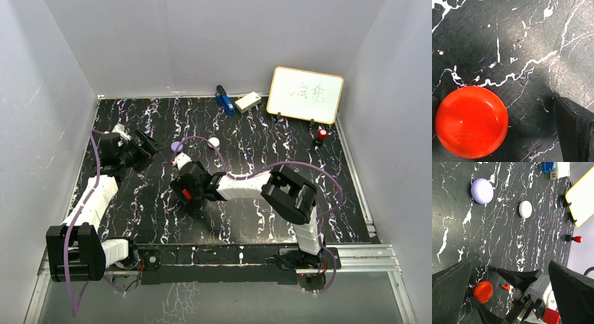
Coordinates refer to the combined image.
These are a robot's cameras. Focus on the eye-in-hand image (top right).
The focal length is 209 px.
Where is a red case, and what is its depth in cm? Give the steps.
Position in the image: (471, 122)
Edge pixels: (435, 122), (508, 122)
Size in pixels = 508 - 435 = 73 px
Real size ≈ 4.8 cm
Distance = focal length · real size / size in pixels = 209 · 4.8 / 73 = 13.7 cm
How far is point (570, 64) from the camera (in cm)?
15.3
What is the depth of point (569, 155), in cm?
11.6
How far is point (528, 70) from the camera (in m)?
0.152
